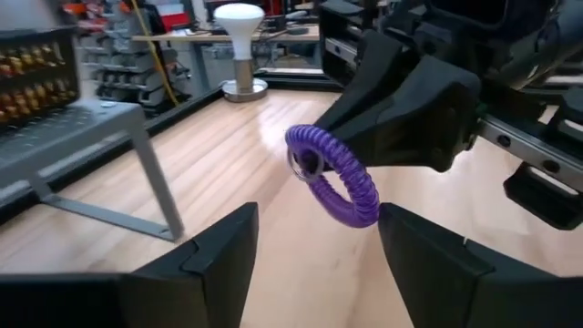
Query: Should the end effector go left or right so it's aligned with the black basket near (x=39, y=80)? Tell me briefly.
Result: Left, as far as I can tell.
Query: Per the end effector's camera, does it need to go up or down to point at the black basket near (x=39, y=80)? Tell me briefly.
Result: Up, as the camera sees it.
